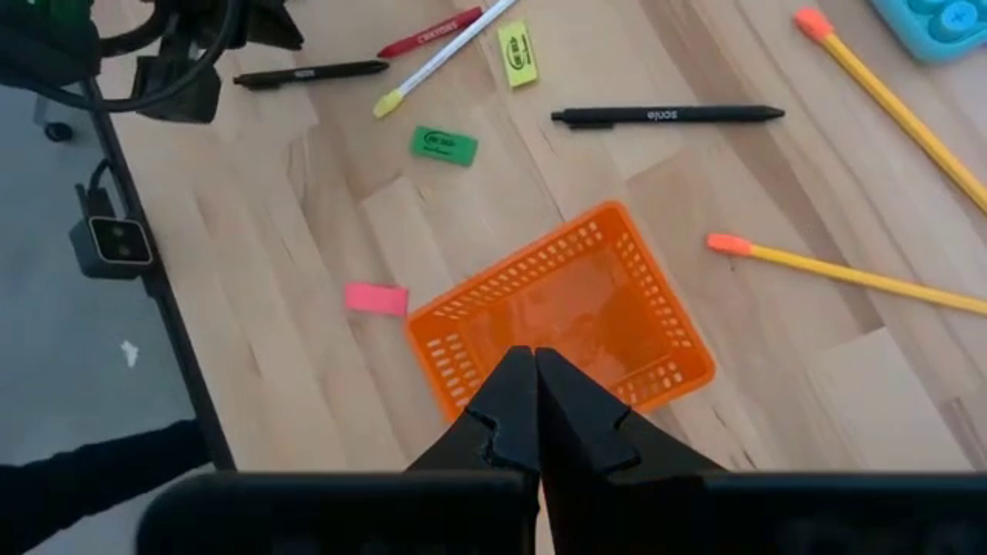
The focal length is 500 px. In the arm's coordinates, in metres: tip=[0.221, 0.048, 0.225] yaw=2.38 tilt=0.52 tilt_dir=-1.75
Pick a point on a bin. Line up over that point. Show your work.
Bin: pixel (563, 315)
Spot straight below the gripper: (611, 331)
Error right in the picture ≈ -0.032 m
Error up in the picture ≈ 0.011 m
Picture right, in the arm's axes = (cos(yaw), sin(yaw)) = (cos(2.38), sin(2.38)) = (-0.724, 0.690)
Picture up, in the arm's axes = (-sin(yaw), cos(yaw)) = (-0.690, -0.724)
Move = error right × picture right + error up × picture up = -0.032 × (-0.724, 0.690) + 0.011 × (-0.690, -0.724) = (0.016, -0.030) m
New position = tip + move = (0.221, 0.048) + (0.016, -0.030) = (0.237, 0.018) m
Length of the move = √(0.016² + (-0.030)²) = 0.034 m
Lined up already (within 0.02 m)? 0.034 ≥ 0.02, so no
